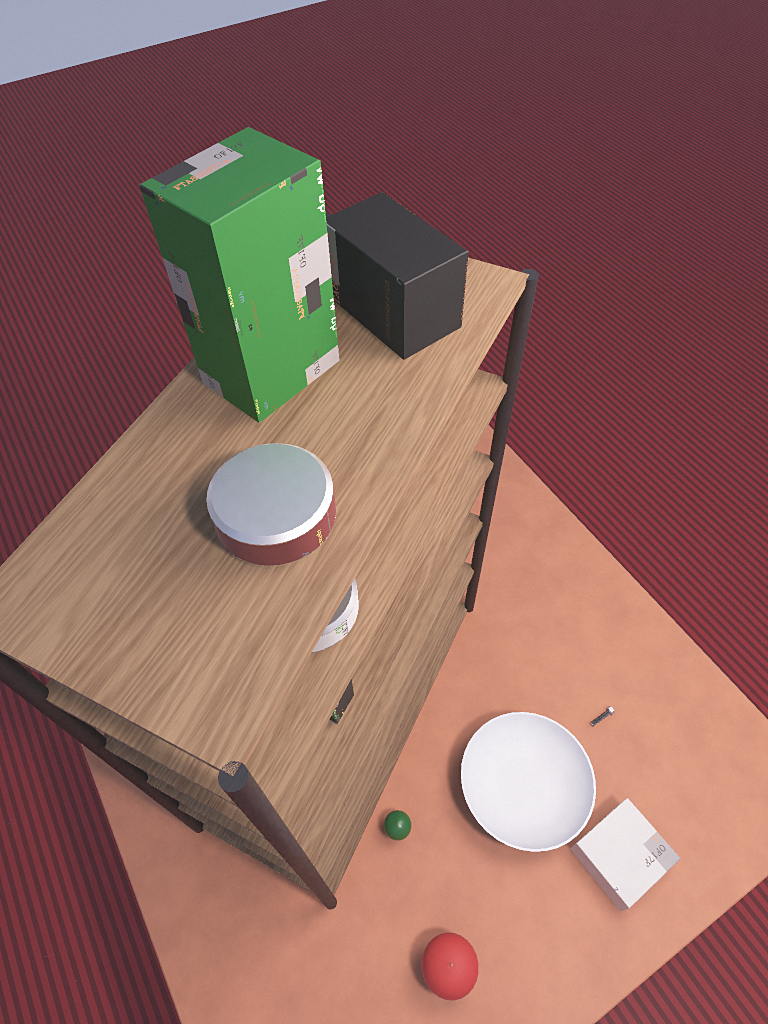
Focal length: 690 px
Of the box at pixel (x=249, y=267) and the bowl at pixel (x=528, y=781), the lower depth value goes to the box.
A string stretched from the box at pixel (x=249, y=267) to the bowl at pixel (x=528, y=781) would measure 0.87 metres.
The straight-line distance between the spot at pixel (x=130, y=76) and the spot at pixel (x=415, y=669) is 4.10 metres.
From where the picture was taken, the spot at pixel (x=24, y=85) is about 3.76 metres away.
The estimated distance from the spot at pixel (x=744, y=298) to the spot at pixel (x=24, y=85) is 3.83 metres.
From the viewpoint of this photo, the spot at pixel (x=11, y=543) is 2.06 metres away.
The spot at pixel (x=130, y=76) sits 3.80 metres from the camera.
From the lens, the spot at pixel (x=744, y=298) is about 2.64 metres away.
